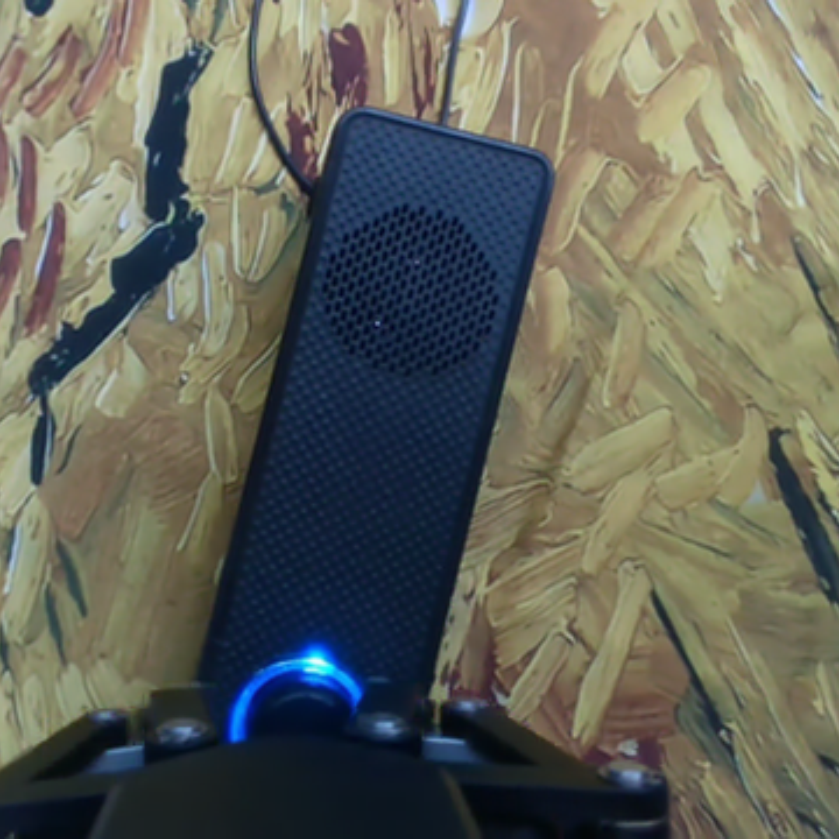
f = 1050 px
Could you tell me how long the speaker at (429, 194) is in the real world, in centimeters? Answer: 13.8 cm
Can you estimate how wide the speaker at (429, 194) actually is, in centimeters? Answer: 5.7 cm
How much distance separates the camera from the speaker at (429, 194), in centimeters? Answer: 26.8 cm
